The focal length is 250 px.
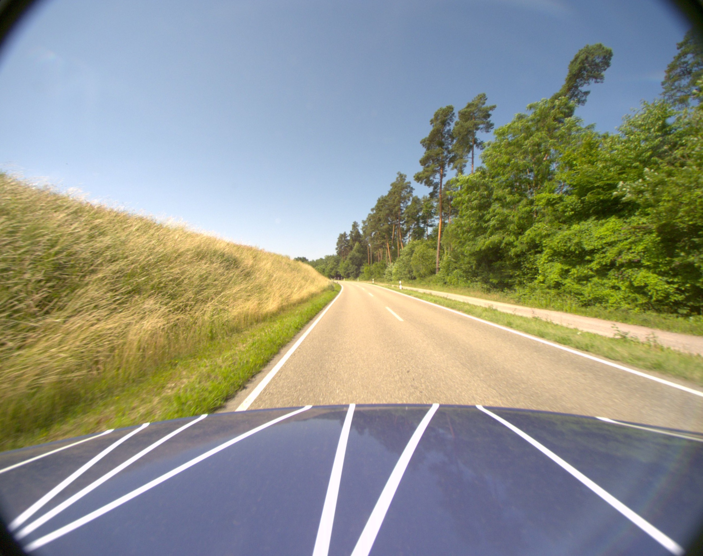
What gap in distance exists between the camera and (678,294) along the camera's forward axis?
9.45 metres

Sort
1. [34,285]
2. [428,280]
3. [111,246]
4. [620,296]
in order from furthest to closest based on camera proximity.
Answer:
1. [428,280]
2. [620,296]
3. [111,246]
4. [34,285]

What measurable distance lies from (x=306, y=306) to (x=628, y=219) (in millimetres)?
15866

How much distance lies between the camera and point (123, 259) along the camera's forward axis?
7.23m

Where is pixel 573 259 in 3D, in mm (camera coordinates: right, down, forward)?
(11805, -1153, 13220)

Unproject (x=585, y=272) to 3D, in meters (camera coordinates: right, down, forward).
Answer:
(11.38, -0.41, 12.04)

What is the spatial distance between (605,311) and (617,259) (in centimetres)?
231

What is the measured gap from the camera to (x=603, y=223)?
1191cm

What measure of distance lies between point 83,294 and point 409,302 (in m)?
14.2

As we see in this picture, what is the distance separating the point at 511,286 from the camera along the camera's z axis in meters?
18.2

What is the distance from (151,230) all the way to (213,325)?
7.18 metres

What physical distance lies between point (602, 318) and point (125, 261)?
17.0 meters

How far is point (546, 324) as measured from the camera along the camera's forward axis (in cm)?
988

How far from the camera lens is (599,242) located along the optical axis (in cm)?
1151

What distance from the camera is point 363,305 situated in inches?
596

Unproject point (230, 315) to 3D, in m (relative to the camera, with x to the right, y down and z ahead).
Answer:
(-4.23, 1.19, 8.54)

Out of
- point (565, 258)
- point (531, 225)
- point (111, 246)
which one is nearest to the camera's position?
point (111, 246)

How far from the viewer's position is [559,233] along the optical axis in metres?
12.8

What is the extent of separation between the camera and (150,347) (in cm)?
447

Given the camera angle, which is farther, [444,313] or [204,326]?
[444,313]

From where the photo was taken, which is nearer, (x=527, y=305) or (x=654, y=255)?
(x=654, y=255)

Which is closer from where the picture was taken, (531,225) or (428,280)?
(531,225)

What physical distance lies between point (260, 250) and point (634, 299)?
27.4 metres
